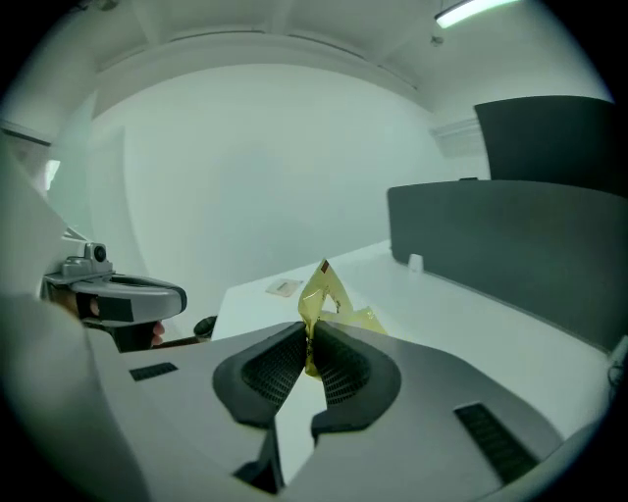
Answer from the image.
farther from viewpoint the point at <430, 209> vs the point at <185, 173>: the point at <185, 173>
the point at <419, 242> depth value: 36.3 centimetres
d(the point at <419, 242>, the point at <405, 202>): 12.0 centimetres
viewer distance to the point at <345, 189>: 130.4 centimetres
3D distance between the point at <185, 173> and the point at <345, 189>: 134.7 centimetres
true distance the point at <316, 207> to the point at <247, 270>: 78.1 centimetres
farther from lens, the point at <405, 202> or the point at <316, 207>: the point at <316, 207>
lens-to-point at <247, 270> distance: 114.0 centimetres
